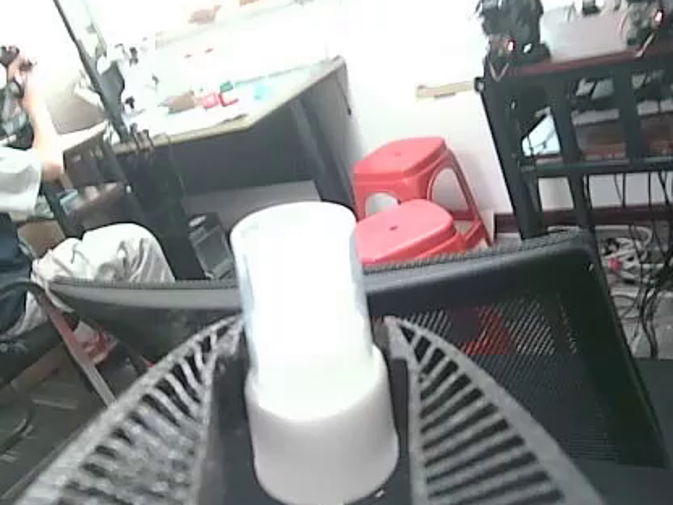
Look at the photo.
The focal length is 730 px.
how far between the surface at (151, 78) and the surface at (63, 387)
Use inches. 36.8in.
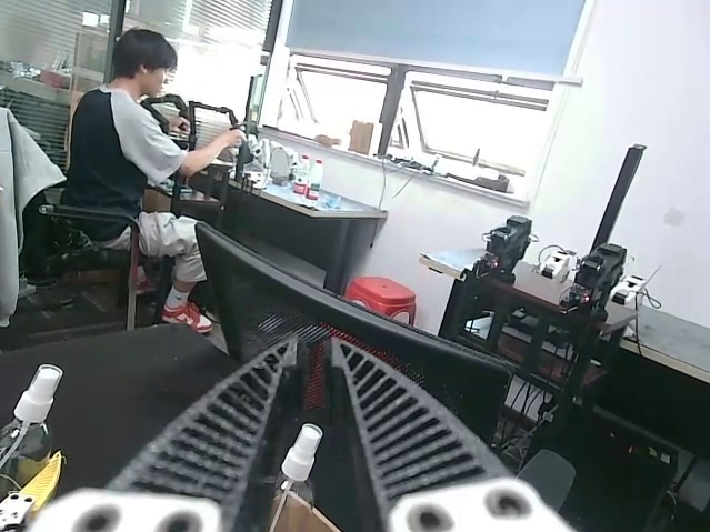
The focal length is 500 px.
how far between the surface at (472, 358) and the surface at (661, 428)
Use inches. 44.6in.
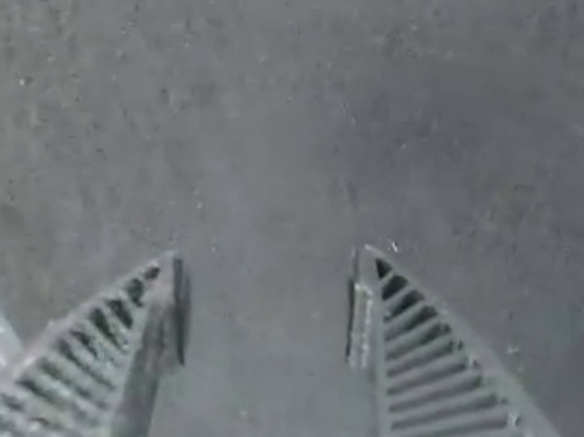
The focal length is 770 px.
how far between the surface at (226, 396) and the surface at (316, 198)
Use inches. 2.1in.
